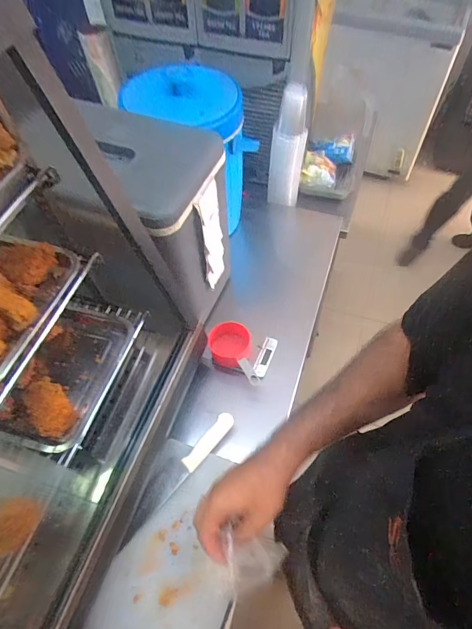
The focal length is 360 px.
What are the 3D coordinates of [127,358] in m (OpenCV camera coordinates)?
(-0.198, 0.091, 0.681)

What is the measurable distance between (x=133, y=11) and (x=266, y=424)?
42.05 inches

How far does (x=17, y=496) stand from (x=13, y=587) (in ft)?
0.438

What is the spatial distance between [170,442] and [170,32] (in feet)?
3.471

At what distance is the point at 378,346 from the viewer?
0.458 m

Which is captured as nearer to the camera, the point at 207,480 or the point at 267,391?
the point at 207,480

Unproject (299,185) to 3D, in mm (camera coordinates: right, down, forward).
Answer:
(197, -364, 1182)

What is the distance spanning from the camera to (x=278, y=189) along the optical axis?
1149 millimetres

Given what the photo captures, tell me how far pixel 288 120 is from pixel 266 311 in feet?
2.203

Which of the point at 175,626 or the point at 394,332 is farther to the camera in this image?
the point at 175,626

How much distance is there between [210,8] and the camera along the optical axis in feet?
3.429

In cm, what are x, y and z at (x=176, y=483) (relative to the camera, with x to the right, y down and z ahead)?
(-11.3, 32.6, 64.9)

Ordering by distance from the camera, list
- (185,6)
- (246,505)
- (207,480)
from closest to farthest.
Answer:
(246,505)
(207,480)
(185,6)

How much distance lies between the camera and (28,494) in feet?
1.854

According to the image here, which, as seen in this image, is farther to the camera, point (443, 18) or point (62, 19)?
point (443, 18)

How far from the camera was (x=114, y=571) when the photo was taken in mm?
559

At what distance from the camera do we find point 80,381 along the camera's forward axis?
0.639 m

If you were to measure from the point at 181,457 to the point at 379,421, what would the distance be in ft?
1.377

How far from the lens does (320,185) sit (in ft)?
3.930

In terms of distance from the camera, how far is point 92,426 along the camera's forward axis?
0.621m

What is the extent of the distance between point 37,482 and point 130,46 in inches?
45.64

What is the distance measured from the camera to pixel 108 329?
670mm

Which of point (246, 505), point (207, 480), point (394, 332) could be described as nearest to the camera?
point (246, 505)
